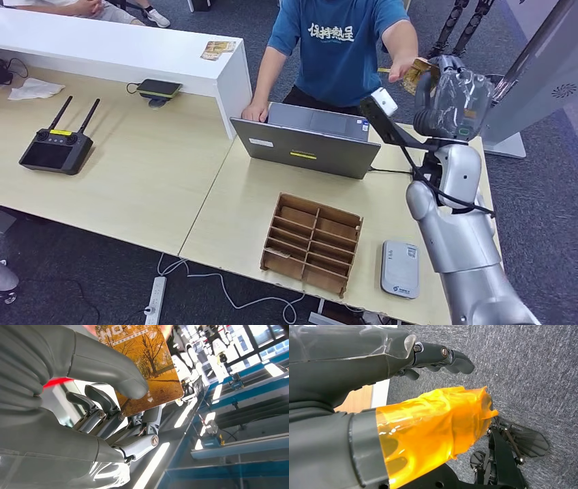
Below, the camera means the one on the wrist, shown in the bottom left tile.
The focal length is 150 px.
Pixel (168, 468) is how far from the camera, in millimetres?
approx. 2465 mm
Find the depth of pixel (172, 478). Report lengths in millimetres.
approx. 2487 mm
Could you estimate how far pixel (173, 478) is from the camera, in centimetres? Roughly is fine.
approx. 248 cm
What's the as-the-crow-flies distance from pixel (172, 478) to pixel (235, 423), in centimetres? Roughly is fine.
approx. 188 cm
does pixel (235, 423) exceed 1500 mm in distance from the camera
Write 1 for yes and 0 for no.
1
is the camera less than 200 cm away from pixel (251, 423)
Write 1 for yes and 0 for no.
0
